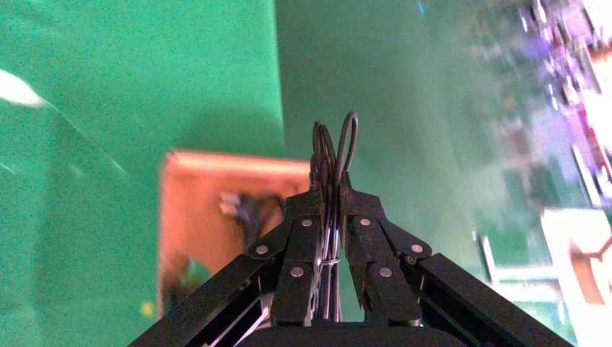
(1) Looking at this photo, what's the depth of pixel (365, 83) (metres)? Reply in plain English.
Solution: Pixel (365, 83) has a depth from the camera of 1.830m.
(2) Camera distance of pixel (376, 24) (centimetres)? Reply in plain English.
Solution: Relative to the camera, pixel (376, 24) sits at a depth of 207.5cm.
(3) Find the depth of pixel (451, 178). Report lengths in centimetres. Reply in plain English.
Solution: Along the camera's viewing axis, pixel (451, 178) is 206.1cm out.
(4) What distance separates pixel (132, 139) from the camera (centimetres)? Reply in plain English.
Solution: In camera coordinates, pixel (132, 139) has a depth of 32.7cm.
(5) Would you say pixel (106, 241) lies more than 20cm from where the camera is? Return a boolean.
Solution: true
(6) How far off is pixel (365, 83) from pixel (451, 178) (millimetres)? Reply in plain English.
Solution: distance from pixel (451, 178) to pixel (365, 83) is roughly 852mm
